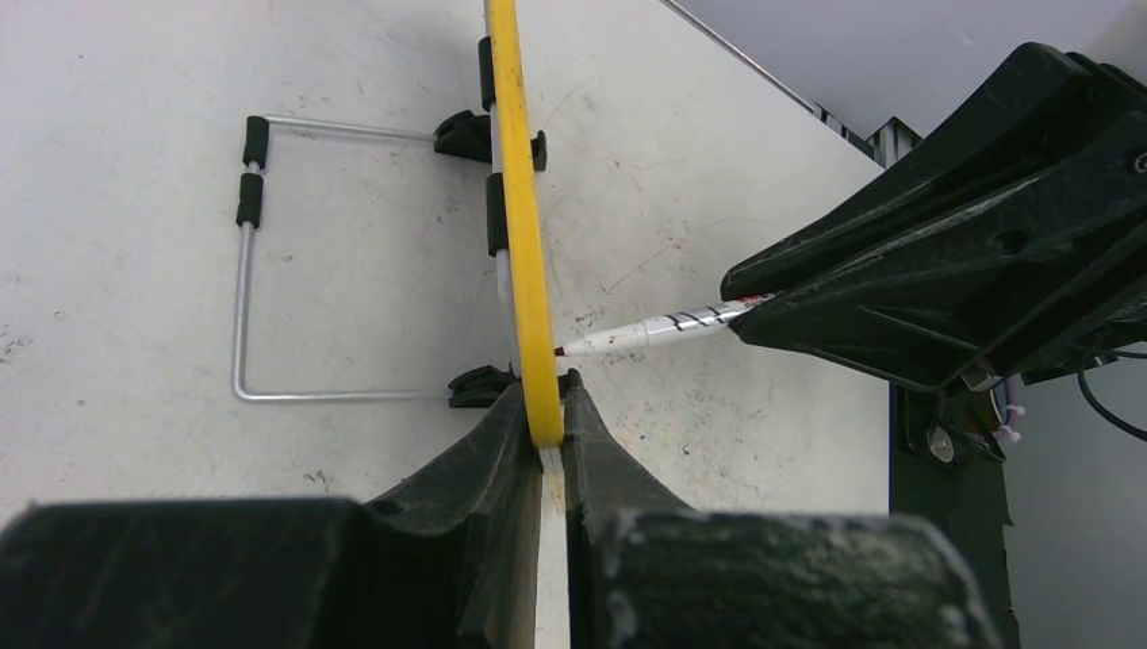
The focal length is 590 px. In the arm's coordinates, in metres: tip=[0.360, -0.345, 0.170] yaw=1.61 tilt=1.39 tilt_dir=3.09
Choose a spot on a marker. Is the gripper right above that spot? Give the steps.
Marker: at (682, 325)
Going straight down, the gripper lands at: (410, 503)
Error right in the image ≈ 0.055 m
Error up in the image ≈ 0.040 m
Image right, in the arm's axes = (cos(yaw), sin(yaw)) = (cos(1.61), sin(1.61)) = (-0.039, 0.999)
Image up, in the arm's axes = (-sin(yaw), cos(yaw)) = (-0.999, -0.039)
Move = error right * image right + error up * image up = 0.055 * (-0.039, 0.999) + 0.040 * (-0.999, -0.039) = (-0.042, 0.053) m
New position = tip + move = (0.360, -0.345) + (-0.042, 0.053) = (0.318, -0.292) m
Distance to move = sqrt((-0.042)^2 + 0.053^2) = 0.068 m
Lined up (within 0.02 m)? 0.068 >= 0.02, so no
